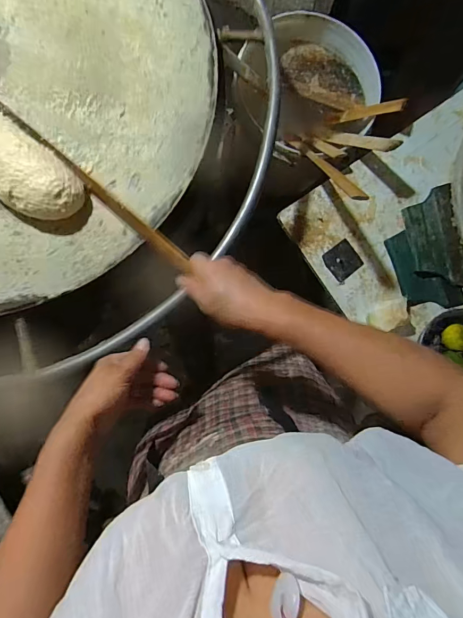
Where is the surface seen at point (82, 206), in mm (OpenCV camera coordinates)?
(-186, -131, 496)

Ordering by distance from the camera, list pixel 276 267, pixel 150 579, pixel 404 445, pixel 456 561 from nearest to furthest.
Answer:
pixel 456 561 → pixel 150 579 → pixel 404 445 → pixel 276 267

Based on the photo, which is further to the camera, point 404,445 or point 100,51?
point 100,51

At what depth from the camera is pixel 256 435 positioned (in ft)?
1.529

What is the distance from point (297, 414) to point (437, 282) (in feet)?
1.231

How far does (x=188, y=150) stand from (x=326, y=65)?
478 mm

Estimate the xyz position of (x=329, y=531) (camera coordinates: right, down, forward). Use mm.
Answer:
(58, 129, 234)

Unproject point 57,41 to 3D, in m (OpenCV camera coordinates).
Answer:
(-0.223, -0.348, 0.496)

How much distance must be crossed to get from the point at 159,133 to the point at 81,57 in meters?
0.138

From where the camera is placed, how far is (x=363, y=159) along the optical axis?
2.336 ft

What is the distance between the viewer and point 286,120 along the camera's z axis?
76.8 cm

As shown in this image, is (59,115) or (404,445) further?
(59,115)

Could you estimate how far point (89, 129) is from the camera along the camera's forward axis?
498 millimetres

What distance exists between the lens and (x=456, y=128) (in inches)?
27.92

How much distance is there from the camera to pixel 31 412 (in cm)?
73.1

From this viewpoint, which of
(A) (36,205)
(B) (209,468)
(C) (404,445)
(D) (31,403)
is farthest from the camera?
(D) (31,403)

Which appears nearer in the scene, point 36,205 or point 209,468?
point 209,468

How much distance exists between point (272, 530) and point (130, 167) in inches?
17.15

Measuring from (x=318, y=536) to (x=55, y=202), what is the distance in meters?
0.427

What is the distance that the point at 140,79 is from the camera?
0.502 meters

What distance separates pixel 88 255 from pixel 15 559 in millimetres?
312

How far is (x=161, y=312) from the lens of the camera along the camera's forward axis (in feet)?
1.671

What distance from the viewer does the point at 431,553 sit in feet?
0.697
